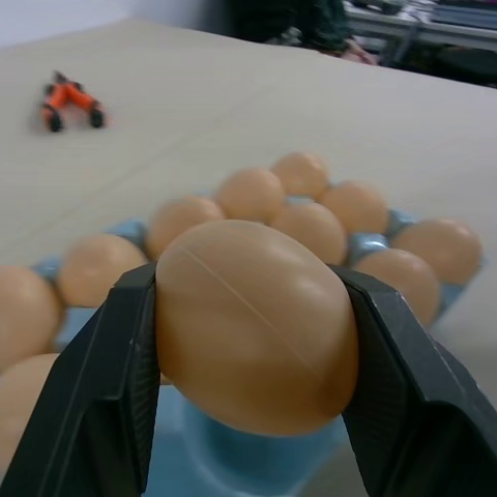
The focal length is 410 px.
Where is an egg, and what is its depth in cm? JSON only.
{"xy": [254, 321], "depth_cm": 7.5}
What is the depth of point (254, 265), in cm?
8.0
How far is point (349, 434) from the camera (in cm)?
8.1
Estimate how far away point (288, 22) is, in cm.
90.1
